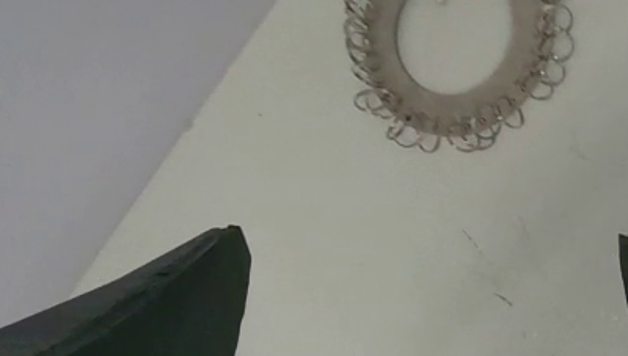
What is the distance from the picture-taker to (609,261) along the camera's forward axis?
362mm

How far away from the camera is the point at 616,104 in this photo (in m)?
0.362

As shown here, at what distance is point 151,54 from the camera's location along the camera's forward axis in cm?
50.4

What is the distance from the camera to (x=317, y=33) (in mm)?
501

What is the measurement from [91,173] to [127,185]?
0.135ft

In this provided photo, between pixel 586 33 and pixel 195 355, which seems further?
pixel 586 33

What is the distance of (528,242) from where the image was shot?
393 millimetres

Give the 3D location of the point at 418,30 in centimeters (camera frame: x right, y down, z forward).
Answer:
(7.0, -9.9, 44.7)

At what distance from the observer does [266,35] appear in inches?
21.02

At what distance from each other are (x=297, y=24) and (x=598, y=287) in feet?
0.946

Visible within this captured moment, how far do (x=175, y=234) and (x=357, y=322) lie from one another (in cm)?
19.1

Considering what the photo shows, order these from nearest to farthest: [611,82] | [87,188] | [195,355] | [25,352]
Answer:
[25,352], [195,355], [611,82], [87,188]

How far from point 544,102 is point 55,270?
1.467 ft

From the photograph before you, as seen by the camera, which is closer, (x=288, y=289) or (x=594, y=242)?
(x=594, y=242)

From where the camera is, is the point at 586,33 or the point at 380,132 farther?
the point at 380,132

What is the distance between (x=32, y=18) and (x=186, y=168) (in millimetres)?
183

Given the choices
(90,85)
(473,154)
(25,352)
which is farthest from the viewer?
(90,85)

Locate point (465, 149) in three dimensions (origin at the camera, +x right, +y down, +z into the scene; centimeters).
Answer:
(9.6, -1.8, 42.1)

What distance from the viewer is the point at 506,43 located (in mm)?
406

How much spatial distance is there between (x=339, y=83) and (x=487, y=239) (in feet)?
0.516

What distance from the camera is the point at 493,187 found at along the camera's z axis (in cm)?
40.9

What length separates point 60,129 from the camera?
1.685 feet

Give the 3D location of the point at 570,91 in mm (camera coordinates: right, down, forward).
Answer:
(151, -51, 379)
